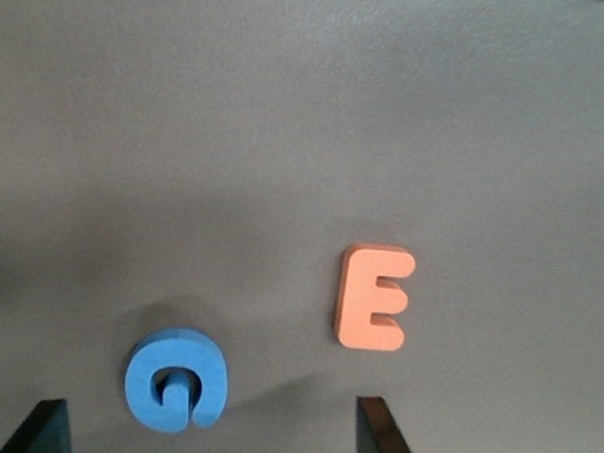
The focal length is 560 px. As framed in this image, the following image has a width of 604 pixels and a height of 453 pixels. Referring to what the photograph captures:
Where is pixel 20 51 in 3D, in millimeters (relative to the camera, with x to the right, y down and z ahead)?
(-80, -50, 150)

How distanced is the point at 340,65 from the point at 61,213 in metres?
0.093

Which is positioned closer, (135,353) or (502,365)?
(135,353)

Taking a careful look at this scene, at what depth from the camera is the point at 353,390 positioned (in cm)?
18.4

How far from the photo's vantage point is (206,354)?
0.166 metres

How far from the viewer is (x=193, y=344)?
0.165 metres

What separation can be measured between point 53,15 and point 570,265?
0.569 ft

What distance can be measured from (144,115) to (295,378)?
0.311 feet

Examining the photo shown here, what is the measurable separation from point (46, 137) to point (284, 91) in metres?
0.071

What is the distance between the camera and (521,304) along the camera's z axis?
18.5 cm

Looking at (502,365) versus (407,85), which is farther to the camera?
(502,365)

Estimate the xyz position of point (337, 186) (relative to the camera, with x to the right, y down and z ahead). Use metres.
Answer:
(0.010, -0.012, 0.170)

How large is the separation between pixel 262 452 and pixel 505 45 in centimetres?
14.8

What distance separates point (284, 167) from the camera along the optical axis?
0.546ft

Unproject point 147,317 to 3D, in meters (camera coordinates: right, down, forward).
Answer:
(-0.048, 0.028, 0.170)

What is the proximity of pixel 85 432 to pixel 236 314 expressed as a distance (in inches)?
2.49

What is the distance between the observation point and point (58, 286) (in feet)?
0.540

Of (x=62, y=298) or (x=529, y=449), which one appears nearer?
(x=62, y=298)

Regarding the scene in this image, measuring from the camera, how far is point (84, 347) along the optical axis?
170 millimetres

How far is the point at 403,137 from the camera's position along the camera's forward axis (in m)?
0.169

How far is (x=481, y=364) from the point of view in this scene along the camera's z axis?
7.37 inches
